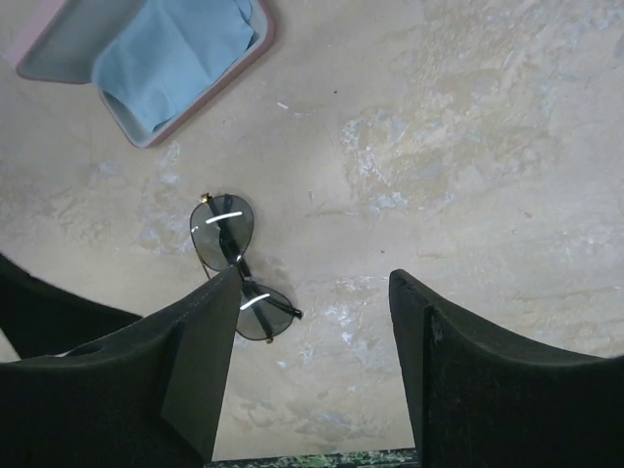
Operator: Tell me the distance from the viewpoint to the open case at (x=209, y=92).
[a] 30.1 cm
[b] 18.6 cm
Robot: a
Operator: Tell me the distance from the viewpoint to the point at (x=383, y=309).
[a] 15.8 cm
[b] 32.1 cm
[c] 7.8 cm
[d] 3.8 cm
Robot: b
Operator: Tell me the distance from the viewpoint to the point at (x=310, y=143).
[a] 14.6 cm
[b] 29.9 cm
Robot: b
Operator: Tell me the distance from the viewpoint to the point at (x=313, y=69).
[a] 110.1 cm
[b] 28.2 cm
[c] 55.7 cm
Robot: b
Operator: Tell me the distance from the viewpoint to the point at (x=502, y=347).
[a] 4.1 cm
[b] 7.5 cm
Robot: b
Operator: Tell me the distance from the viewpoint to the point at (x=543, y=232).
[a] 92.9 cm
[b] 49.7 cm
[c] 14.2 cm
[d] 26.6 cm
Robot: d
